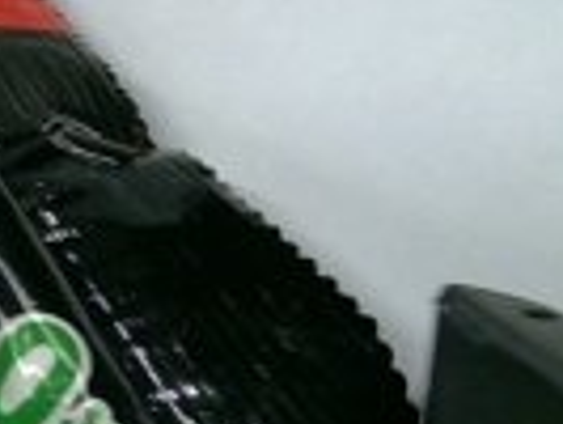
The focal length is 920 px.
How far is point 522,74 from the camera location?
144mm

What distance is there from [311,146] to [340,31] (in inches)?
0.89

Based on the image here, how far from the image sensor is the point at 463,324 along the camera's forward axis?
0.090 metres

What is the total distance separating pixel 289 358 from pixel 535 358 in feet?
0.089

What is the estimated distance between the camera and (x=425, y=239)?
0.430 ft

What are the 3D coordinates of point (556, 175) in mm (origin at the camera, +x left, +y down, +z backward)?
(-35, -4, -134)

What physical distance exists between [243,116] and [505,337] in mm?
71

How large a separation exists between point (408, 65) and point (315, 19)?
0.018m

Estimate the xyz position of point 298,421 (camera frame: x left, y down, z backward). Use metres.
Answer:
(-0.002, 0.022, -0.099)

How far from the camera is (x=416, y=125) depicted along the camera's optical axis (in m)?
0.142

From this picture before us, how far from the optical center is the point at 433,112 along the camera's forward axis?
0.468ft

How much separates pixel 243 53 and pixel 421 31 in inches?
1.06

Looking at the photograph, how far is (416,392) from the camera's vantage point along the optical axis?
10.2 centimetres

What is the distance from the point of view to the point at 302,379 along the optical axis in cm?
9.9

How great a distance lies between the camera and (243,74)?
5.98 inches

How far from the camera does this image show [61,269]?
0.273 ft

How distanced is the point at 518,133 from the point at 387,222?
0.072 feet

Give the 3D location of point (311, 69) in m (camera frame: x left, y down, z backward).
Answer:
(-0.004, -0.022, -0.150)
